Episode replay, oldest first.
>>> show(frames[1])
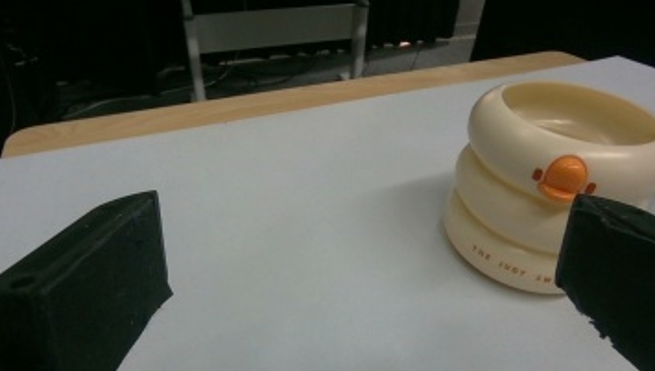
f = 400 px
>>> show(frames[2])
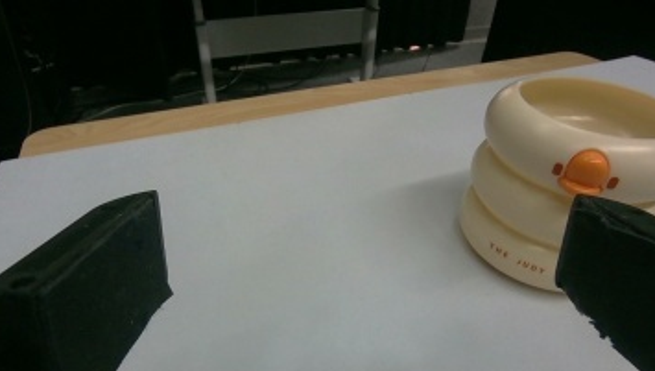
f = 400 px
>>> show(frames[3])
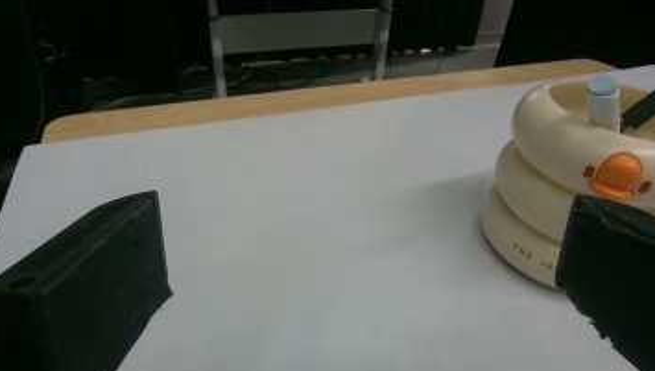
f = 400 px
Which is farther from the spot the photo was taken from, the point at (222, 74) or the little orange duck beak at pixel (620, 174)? the point at (222, 74)
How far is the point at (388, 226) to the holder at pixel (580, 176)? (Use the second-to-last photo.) 12.4 centimeters
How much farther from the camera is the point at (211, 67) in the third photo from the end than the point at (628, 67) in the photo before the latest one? 146.5 centimeters
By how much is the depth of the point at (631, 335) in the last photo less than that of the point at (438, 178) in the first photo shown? 26.3 centimeters
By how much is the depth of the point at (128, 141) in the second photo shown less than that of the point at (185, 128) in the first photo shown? 5.5 centimeters
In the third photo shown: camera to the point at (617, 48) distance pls 88.6 centimeters
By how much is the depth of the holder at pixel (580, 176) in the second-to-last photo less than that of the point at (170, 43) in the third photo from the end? 167.6 centimeters
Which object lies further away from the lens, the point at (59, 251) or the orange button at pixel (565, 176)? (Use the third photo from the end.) the orange button at pixel (565, 176)
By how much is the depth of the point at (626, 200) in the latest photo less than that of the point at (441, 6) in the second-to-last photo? 226.5 centimeters
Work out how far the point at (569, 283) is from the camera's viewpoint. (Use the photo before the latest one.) 8.5 centimeters
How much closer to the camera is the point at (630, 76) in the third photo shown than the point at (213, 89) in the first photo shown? 133.6 centimeters
